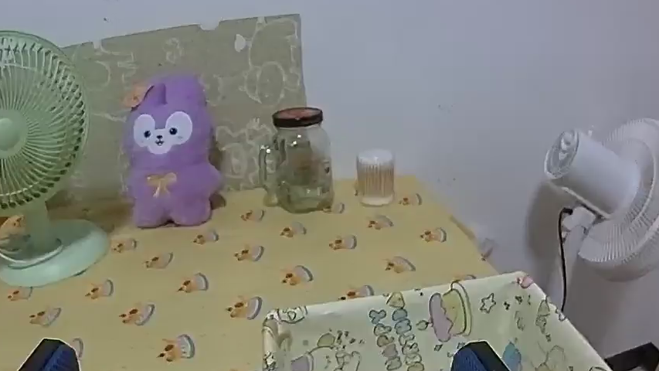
Answer: to be horizontally centred in the photo, the purple plush toy moves right.
The purple plush toy, when compared with the box at (x=359, y=351) in the photo, sits on the left.
Compared with the box at (x=359, y=351), the purple plush toy is, in distance from the camera, farther.
